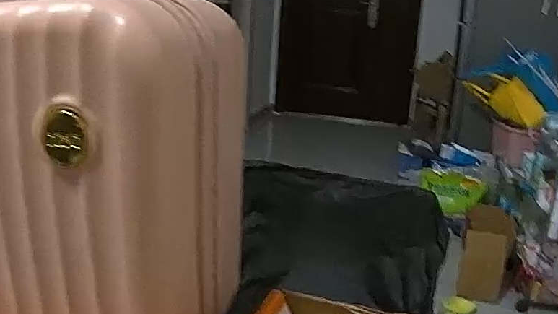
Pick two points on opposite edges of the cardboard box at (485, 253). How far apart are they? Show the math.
Actual span ≈ 17.3 cm
Edge pixels: (463, 250), (510, 257)
Span in pixels = √((510 − 463)² + (257 − 250)²) = 48 px
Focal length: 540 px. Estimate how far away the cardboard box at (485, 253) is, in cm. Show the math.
Depth = focal length × actual span ÷ span in pixels = 540 × 17.3 ÷ 48 = 194.6 cm
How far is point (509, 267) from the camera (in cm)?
199.7
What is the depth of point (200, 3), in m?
0.270
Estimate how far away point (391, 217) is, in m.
1.010
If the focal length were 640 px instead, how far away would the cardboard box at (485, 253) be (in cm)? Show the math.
Depth = focal length × actual span ÷ span in pixels = 640 × 17.3 ÷ 48 = 230.7 cm
